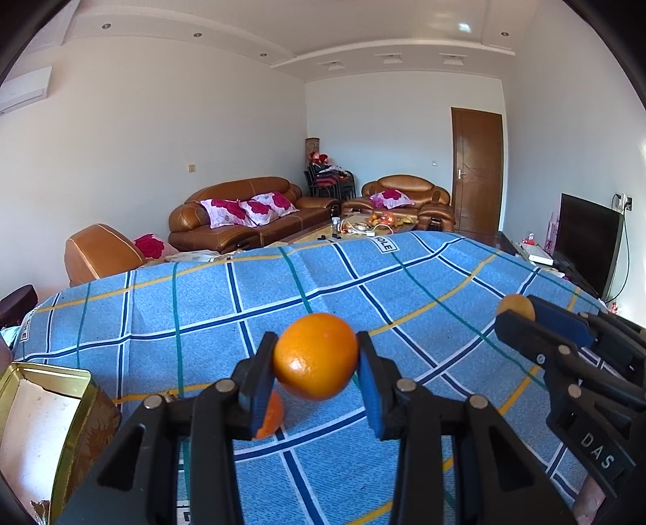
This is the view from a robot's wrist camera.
Q1. In this photo, does point (455, 265) lie less than 30 in from the point the shot was taken from?
A1. Yes

Q2. Which is more close to camera, point (479, 211) or point (376, 346)?
A2. That's point (376, 346).

Q3. Depth to point (453, 383), please. [inches]
A3. That's 7.2 in.

Q4. Calculate the distance from point (327, 72) to point (381, 171). [inches]
A4. 81.1 in or so.

Q5. What's the depth to point (500, 401) in inches?
A5. Roughly 6.0 in.

Q6. How far does the camera sit from point (327, 72) in inches?
A6. Around 124.2 in.

Q7. If I'm looking through this camera, how far away is point (381, 171) in inches?
A7. Somewhere near 146.8 in.

Q8. Give me the direct distance from point (455, 265) to point (500, 401). [inches]
A8. About 9.0 in, straight-line.

